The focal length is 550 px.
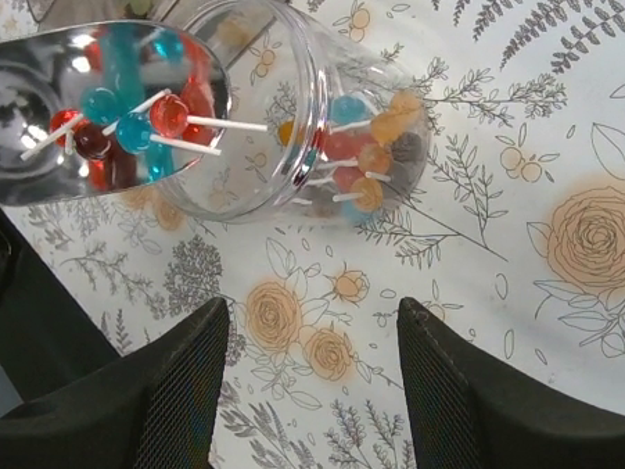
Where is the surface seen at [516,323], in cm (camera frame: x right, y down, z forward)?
(8.6, 3.8, 23.0)

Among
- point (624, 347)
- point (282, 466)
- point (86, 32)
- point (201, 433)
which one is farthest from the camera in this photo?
point (282, 466)

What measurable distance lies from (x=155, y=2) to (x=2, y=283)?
289 millimetres

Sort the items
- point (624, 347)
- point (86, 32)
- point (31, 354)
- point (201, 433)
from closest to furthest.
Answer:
1. point (201, 433)
2. point (86, 32)
3. point (624, 347)
4. point (31, 354)

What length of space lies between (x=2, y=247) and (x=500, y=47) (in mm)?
441

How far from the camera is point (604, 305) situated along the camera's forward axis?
210 mm

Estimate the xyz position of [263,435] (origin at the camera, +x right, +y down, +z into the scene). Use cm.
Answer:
(-2.8, 11.5, 31.1)

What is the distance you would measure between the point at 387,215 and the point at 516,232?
2.43 inches

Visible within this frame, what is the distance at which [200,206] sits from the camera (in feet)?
0.678

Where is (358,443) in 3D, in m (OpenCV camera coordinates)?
(0.023, 0.106, 0.275)

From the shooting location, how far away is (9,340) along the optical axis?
481mm

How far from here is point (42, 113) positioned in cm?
19.8

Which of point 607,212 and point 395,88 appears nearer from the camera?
point 607,212

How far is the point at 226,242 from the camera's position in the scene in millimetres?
326

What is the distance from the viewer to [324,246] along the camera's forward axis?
286mm

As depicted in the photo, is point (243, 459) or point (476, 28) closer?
point (476, 28)

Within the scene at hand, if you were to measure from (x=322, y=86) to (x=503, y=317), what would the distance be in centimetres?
12.7

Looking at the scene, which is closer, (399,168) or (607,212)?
(607,212)

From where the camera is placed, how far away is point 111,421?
0.068 m

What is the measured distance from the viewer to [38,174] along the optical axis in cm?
20.5

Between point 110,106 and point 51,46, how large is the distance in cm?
2.9

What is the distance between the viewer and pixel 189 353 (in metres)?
0.104
